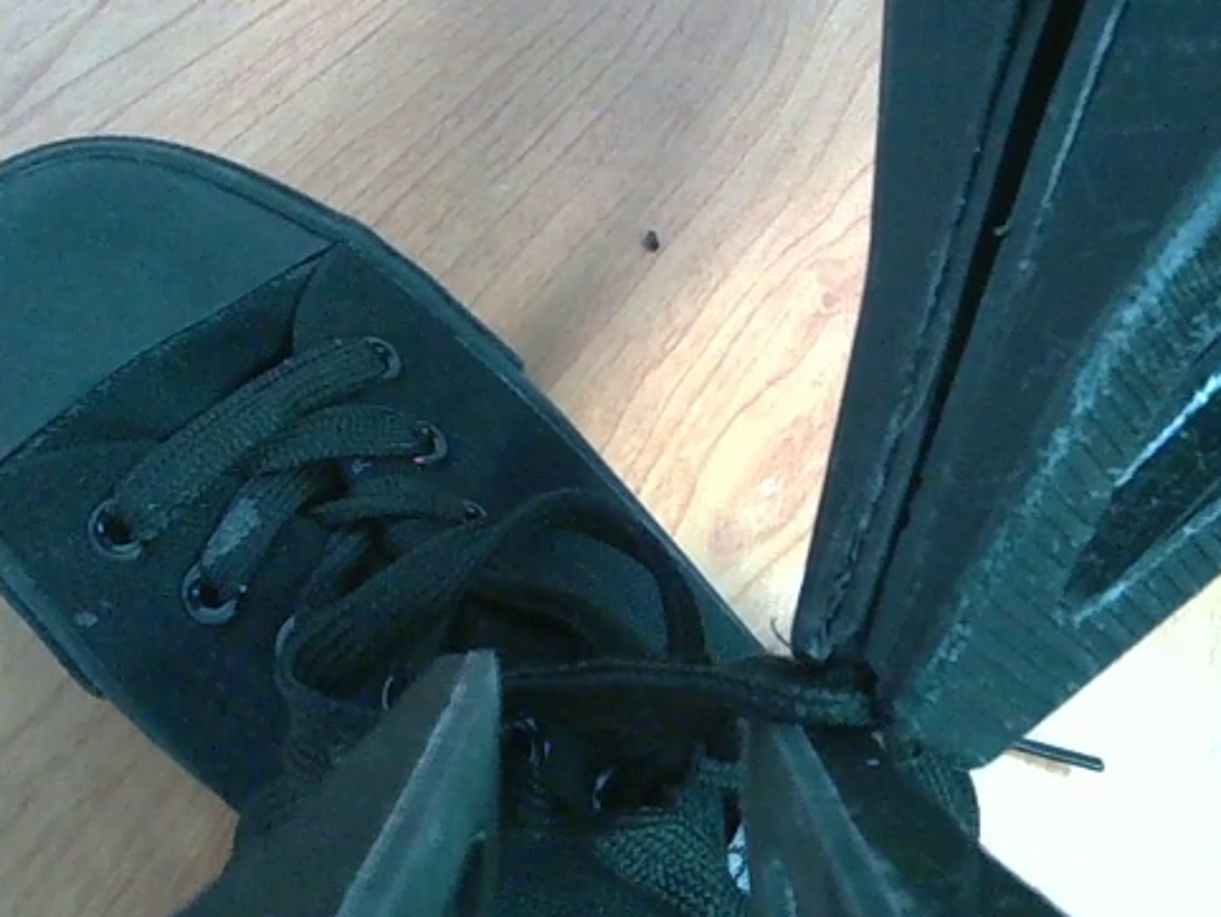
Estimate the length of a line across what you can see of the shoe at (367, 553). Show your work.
Actual size ≈ 8.0 cm
Edges: (180, 759), (527, 380)
Size in the image = √((527 − 180)² + (759 − 380)²) = 514 px
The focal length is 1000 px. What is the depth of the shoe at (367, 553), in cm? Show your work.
Depth = focal length × actual size ÷ size in the image = 1000 × 8.0 ÷ 514 = 15.6 cm
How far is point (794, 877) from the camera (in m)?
0.071
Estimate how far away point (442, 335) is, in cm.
17.6
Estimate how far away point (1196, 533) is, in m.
0.077
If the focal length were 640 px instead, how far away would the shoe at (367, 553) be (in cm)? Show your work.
Depth = focal length × actual size ÷ size in the image = 640 × 8.0 ÷ 514 = 10.0 cm
